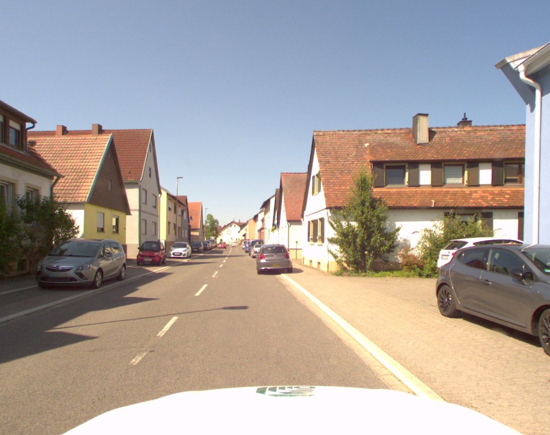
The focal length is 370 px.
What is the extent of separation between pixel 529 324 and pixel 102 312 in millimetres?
7964

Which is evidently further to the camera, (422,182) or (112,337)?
(422,182)

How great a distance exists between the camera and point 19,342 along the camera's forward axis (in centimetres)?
559

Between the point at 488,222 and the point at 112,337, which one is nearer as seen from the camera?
the point at 112,337

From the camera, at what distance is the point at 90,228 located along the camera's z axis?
21.8m

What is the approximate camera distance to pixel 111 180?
83.3 ft

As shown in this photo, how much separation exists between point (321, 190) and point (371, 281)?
7777 mm

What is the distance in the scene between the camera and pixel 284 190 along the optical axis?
3347 cm

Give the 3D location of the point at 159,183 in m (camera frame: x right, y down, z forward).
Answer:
(-12.15, -3.46, 39.34)

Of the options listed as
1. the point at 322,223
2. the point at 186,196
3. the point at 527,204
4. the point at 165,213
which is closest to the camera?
the point at 527,204

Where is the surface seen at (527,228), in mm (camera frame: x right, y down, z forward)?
(6316, 290, 9002)

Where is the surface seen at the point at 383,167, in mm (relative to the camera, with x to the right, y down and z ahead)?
(5351, -2374, 18135)

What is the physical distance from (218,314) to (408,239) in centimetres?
1225

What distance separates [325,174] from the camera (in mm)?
19007

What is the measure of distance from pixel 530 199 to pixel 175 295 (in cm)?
960

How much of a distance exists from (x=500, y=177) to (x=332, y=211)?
317 inches

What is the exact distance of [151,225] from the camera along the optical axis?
118 ft

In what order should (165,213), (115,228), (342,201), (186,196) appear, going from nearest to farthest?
(342,201)
(115,228)
(165,213)
(186,196)

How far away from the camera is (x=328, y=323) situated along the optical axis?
647 cm

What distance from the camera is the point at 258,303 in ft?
28.6

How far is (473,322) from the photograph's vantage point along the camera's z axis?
6209 mm

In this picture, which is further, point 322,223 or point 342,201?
point 322,223

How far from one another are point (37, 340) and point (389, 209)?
15.0m
